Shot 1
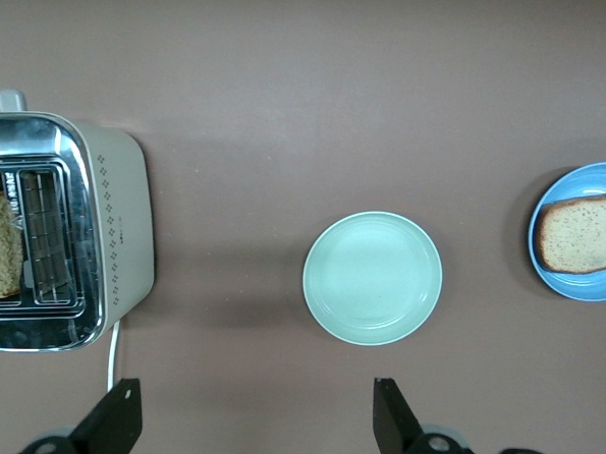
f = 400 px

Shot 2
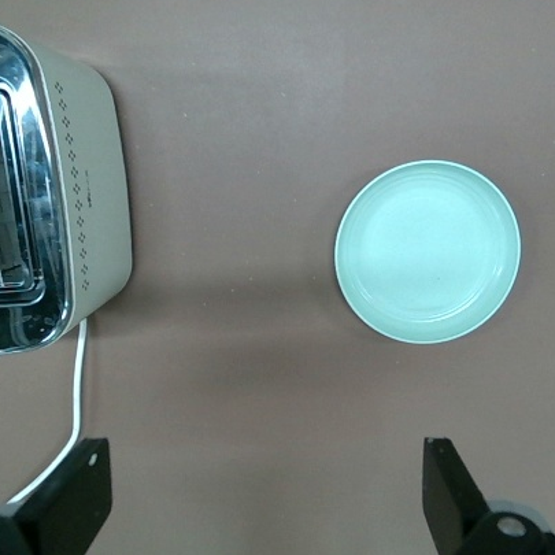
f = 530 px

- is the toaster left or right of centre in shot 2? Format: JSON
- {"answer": "left"}
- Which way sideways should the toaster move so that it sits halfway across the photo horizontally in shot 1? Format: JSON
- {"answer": "right"}
